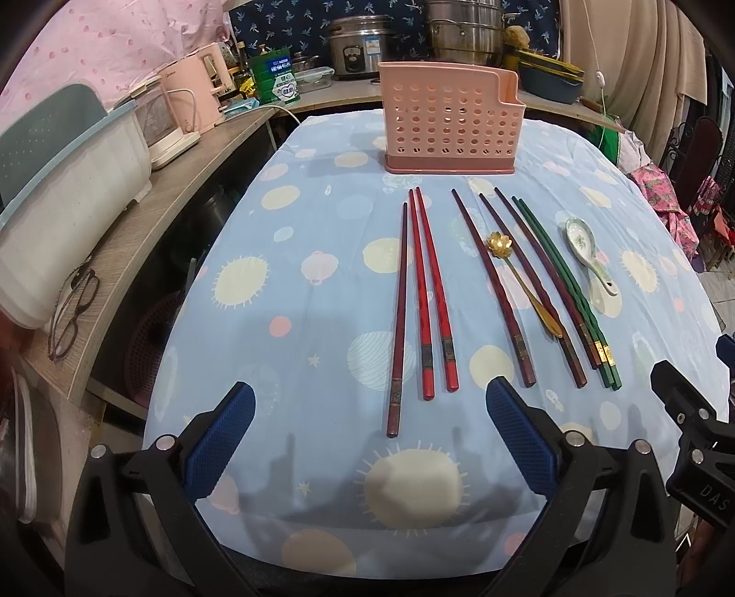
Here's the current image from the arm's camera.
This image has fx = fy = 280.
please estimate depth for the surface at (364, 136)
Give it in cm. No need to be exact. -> 43 cm.
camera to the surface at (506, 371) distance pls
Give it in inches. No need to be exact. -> Maybe 7 in.
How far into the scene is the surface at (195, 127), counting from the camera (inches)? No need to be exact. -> That's 21 in.
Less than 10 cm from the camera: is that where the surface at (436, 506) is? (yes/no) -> no
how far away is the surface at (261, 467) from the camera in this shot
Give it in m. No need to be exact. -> 0.16 m from the camera.
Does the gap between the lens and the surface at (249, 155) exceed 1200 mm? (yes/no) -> no
